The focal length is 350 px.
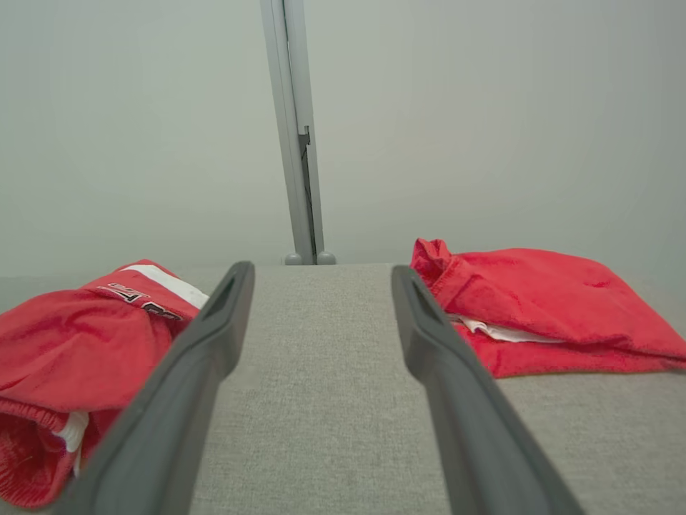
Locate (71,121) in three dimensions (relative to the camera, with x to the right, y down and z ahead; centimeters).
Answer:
(-52.5, -26.4, 63.2)

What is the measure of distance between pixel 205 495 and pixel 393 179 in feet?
1.856

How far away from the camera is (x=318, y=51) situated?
563 millimetres

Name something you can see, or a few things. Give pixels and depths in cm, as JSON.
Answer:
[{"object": "garment", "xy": [49, 337], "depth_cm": 18.1}]

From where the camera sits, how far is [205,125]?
2.045ft

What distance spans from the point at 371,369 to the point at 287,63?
1.734 feet

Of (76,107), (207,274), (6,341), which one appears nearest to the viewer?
(6,341)

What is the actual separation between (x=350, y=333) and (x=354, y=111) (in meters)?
0.436

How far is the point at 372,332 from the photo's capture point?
0.304 metres

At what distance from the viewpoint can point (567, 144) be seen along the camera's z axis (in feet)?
1.973

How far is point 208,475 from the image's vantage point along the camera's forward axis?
19.8 cm

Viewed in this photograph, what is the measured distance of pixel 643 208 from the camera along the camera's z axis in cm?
63.7

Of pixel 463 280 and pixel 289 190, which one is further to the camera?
pixel 289 190

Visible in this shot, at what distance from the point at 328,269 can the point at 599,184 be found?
1.732 feet

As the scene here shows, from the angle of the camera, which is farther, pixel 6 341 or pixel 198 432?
pixel 6 341

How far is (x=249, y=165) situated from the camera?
0.652 m

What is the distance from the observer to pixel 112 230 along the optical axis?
28.91 inches

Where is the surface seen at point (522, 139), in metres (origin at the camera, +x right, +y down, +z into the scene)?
(0.305, -0.201, 0.604)
